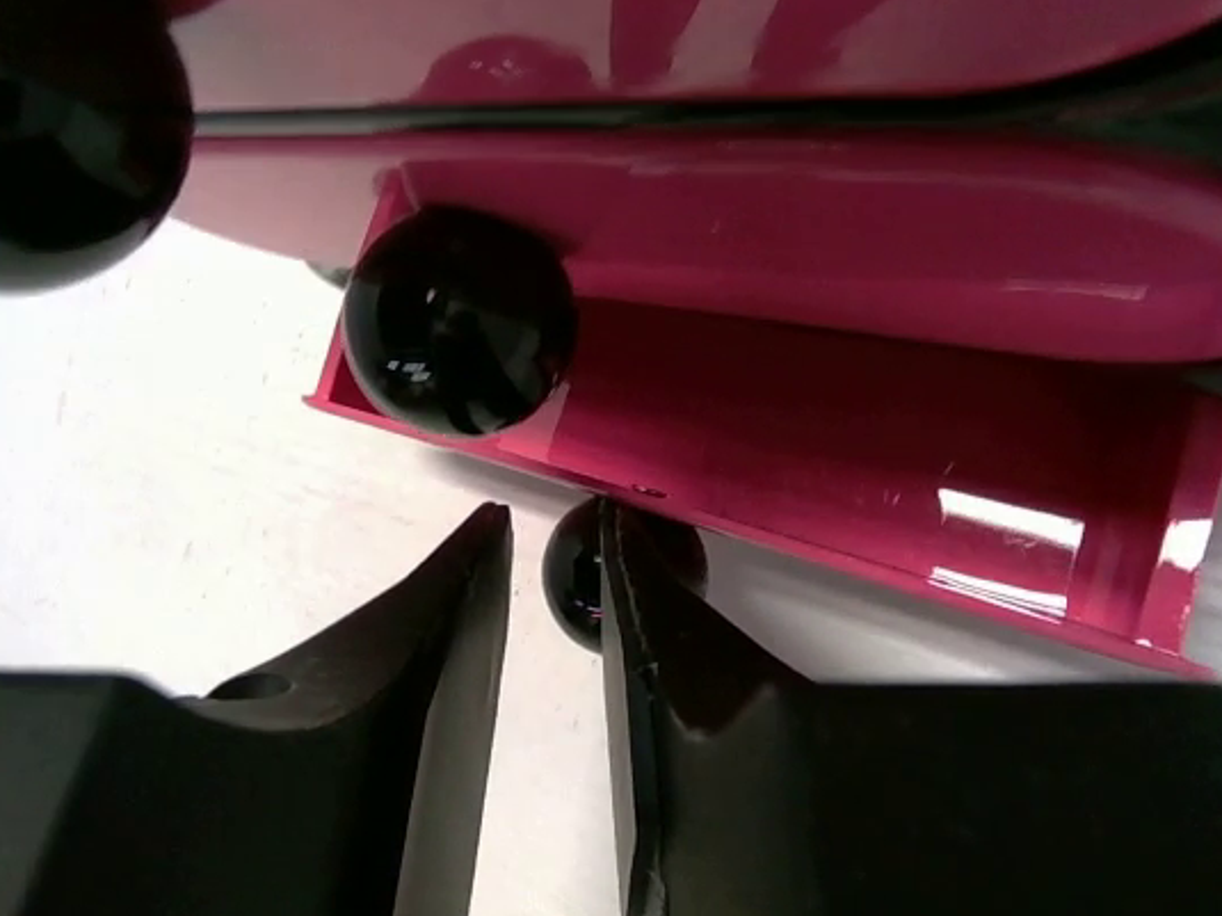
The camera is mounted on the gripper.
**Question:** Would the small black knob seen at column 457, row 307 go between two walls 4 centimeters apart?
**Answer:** yep

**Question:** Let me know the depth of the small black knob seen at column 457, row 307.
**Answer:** 108 millimeters

